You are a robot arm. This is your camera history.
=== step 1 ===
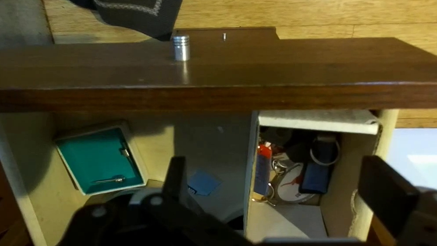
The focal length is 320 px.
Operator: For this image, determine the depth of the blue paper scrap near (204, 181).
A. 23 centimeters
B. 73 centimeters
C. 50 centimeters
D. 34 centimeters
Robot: D
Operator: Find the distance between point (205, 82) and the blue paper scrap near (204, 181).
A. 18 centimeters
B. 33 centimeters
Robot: A
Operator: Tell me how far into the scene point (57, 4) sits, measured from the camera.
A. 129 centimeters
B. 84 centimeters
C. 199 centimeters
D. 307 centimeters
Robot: A
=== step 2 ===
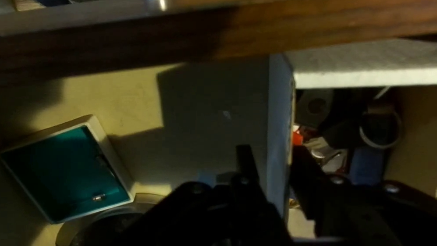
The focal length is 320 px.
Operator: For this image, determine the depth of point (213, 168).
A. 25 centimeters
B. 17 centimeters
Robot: A
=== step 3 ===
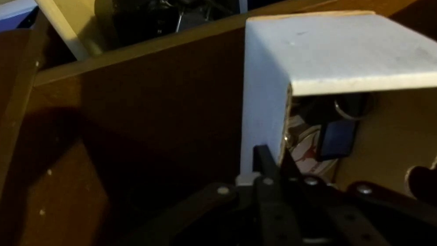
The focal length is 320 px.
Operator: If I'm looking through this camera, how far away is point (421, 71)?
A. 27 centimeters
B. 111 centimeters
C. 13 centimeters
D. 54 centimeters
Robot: C
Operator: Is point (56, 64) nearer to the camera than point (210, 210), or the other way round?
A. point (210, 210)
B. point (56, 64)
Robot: A
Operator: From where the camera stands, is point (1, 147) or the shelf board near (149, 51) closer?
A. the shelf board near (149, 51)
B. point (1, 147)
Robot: B
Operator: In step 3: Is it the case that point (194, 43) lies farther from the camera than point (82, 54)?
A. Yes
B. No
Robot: B
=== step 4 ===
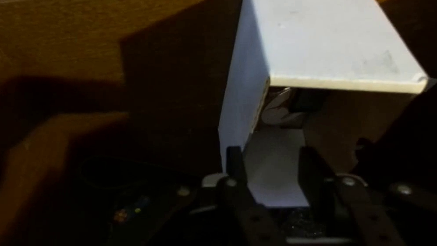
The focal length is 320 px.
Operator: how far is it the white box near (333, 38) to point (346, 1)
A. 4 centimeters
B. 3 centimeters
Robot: A
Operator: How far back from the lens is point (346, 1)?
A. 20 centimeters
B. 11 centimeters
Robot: A
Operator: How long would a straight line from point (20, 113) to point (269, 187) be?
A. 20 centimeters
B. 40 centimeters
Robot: A
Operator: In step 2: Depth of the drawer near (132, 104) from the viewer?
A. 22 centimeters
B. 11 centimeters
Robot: A
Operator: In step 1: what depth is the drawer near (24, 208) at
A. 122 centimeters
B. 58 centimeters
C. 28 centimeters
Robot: C
